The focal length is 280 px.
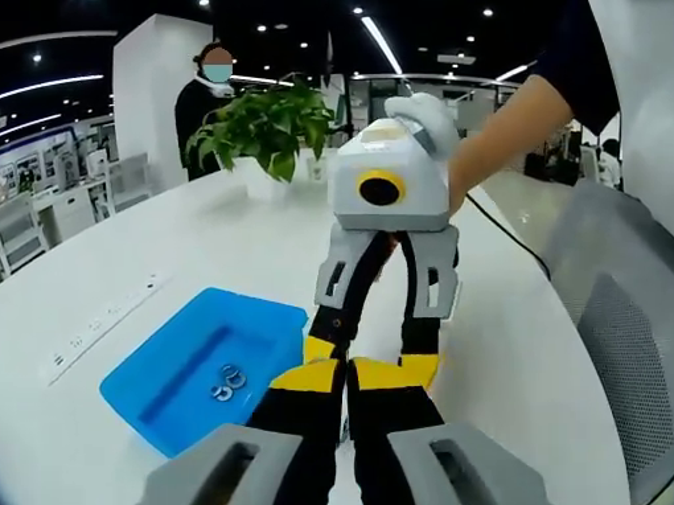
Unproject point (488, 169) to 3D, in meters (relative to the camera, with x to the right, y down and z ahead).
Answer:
(0.141, -0.075, 0.226)

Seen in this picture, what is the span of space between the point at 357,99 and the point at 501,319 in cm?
580.6

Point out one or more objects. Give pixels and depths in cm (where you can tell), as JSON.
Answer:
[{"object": "grey chair", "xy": [654, 353]}, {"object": "plant", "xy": [264, 134], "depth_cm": 60.3}]

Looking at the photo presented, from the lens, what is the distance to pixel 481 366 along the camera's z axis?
0.223 meters

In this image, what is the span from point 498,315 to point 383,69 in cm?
592.8

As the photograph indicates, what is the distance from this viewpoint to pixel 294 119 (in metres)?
0.601

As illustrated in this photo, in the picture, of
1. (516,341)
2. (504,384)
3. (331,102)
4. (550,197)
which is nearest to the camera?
(504,384)

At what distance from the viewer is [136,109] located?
222.4 centimetres

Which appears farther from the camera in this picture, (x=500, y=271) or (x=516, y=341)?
(x=500, y=271)

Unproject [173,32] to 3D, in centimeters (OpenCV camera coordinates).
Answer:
(-190.4, -246.2, 202.9)

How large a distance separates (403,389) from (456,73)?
635.7 centimetres

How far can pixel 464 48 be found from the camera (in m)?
3.946

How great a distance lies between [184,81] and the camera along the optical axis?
245.5 centimetres

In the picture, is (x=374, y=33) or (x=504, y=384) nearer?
(x=504, y=384)

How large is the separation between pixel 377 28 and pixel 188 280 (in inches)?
188.50

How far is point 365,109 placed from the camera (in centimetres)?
516.2

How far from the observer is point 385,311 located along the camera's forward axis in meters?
0.314

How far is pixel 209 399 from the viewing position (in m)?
0.202
